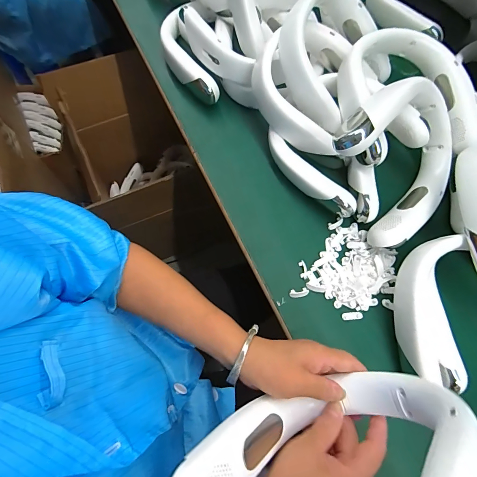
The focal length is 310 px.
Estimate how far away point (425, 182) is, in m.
0.409
